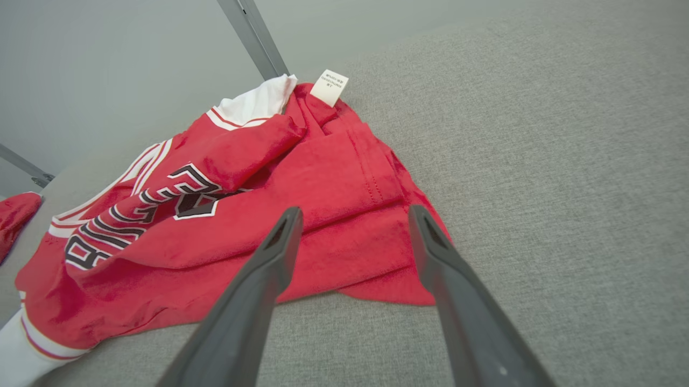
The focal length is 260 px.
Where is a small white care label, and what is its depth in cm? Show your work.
Position in the image: (331, 84)
Edges: (321, 100), (336, 73)
Size in pixels = √((336 - 321)² + (100 - 73)²) = 31 px
Actual size ≈ 3.1 cm
Depth = focal length × actual size / size in pixels = 260 × 3.1 / 31 = 26.0 cm
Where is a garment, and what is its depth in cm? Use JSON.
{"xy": [130, 270], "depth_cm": 20.5}
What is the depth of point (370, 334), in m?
0.15
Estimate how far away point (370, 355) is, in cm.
14.3
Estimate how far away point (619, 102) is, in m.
0.18
